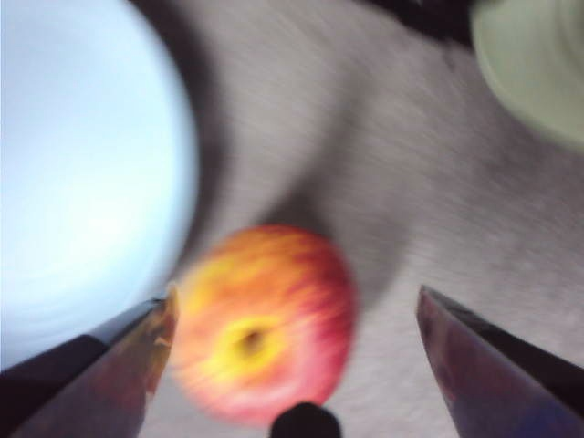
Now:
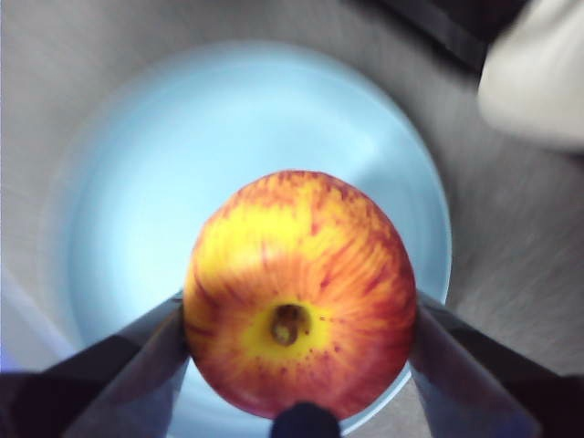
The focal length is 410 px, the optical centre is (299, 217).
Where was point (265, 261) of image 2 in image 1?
moved
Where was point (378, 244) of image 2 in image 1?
moved
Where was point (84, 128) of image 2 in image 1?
out of view
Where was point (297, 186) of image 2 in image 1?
moved
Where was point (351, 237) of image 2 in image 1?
moved
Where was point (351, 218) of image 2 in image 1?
moved
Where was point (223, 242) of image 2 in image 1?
moved
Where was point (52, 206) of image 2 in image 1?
out of view
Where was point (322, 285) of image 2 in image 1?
moved
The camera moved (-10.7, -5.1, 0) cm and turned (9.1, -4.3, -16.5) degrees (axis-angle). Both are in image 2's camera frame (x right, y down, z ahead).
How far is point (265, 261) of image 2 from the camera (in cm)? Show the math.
Match in image 1: it moved, so can't triangulate
Depth ≈ 9.4 cm
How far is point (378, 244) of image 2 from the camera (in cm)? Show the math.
Match in image 1: it moved, so can't triangulate
Depth ≈ 9.8 cm
